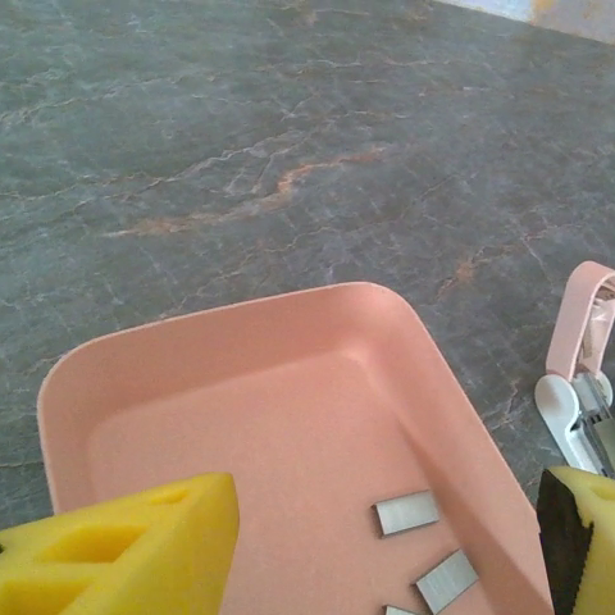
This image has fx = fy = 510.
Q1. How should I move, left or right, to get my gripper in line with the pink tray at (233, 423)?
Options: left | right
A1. left

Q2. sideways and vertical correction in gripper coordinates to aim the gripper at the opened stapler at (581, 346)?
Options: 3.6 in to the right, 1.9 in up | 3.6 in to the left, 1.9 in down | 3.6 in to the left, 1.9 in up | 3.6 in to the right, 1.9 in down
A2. 3.6 in to the right, 1.9 in down

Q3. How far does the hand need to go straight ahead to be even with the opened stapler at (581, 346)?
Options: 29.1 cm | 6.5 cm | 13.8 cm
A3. 13.8 cm

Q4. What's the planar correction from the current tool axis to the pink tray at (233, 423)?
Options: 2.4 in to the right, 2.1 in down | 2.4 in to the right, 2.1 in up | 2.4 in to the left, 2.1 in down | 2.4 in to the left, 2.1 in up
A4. 2.4 in to the left, 2.1 in down

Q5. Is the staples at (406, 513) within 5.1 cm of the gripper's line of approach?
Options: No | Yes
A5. No

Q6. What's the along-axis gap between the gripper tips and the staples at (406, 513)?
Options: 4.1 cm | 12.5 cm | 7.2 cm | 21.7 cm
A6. 7.2 cm

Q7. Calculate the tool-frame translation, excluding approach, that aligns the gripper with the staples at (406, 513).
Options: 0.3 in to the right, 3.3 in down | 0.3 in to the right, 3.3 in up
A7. 0.3 in to the right, 3.3 in down

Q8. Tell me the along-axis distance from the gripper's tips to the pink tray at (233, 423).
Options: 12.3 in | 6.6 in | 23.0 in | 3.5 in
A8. 3.5 in

